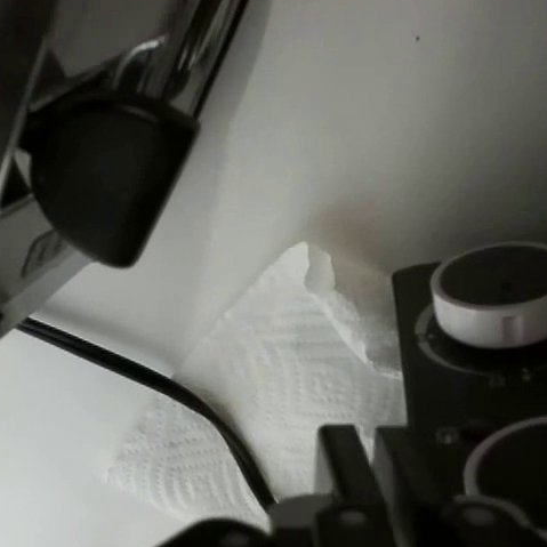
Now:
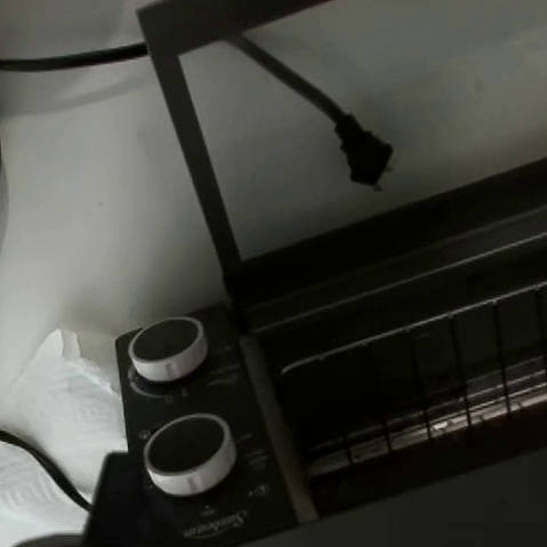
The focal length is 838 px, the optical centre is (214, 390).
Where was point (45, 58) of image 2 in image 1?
out of view
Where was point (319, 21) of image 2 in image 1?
out of view
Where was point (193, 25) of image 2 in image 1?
out of view
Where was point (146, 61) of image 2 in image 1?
out of view
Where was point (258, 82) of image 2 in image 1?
out of view
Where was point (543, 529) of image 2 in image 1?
out of view
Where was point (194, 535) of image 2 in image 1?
out of view
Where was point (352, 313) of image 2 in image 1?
out of view
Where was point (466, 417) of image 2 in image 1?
out of view
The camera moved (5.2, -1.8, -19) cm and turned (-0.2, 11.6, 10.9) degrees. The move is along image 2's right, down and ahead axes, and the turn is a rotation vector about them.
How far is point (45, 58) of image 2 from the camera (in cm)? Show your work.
Same point in image 1: out of view, so can't triangulate
Depth ≈ 43.6 cm
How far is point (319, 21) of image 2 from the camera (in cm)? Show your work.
Same point in image 1: out of view, so can't triangulate
Depth ≈ 43.7 cm
